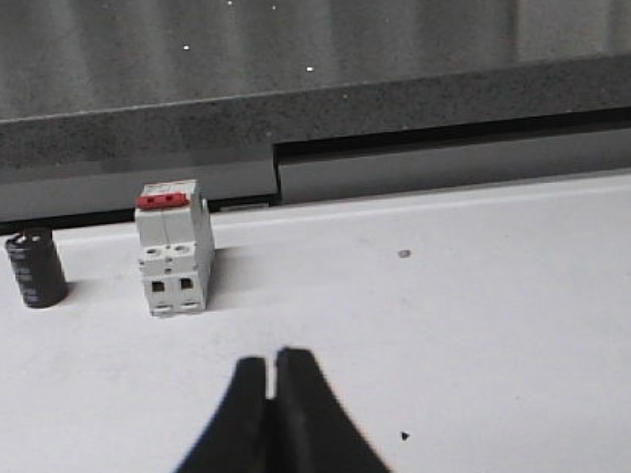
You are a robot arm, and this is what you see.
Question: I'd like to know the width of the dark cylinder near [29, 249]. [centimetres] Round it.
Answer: 3 cm

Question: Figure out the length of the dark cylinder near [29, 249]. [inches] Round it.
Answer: 2 in

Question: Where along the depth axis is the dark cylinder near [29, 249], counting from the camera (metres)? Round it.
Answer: 0.48 m

